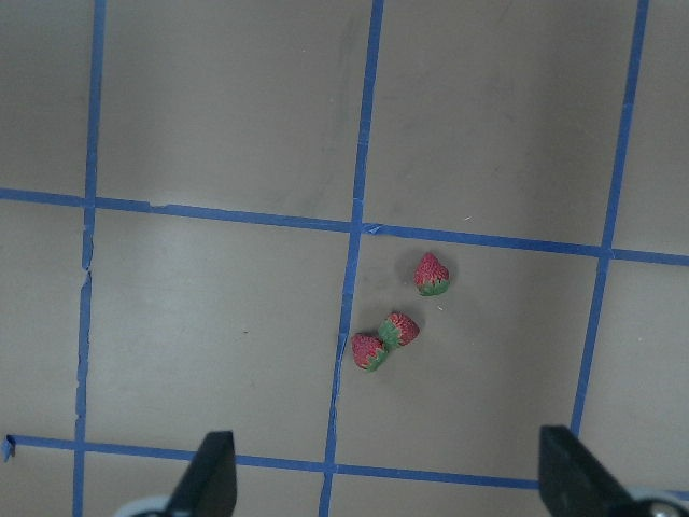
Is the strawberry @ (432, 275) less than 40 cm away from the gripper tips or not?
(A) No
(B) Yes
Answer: (B) Yes
